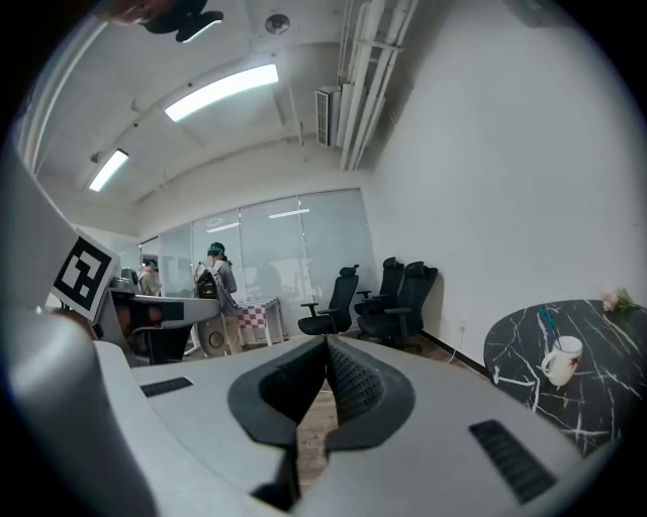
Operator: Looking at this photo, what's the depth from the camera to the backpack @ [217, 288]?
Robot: 4.8 feet
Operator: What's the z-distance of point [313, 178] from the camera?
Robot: 8.7 feet
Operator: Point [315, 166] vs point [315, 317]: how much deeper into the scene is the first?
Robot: 2.3 feet
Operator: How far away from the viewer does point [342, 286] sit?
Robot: 7.0 feet
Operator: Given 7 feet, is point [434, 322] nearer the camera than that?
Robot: yes
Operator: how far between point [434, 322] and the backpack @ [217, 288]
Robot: 8.2 feet
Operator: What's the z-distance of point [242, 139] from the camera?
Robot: 7.3 feet
